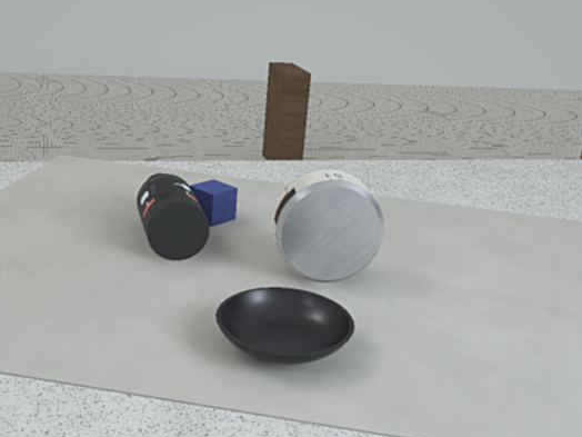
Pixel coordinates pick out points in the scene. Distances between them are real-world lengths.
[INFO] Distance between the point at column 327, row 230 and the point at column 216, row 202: 5.6 in
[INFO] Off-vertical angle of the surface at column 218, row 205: 0°
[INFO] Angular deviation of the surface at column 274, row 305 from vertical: 46°
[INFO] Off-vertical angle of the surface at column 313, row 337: 87°
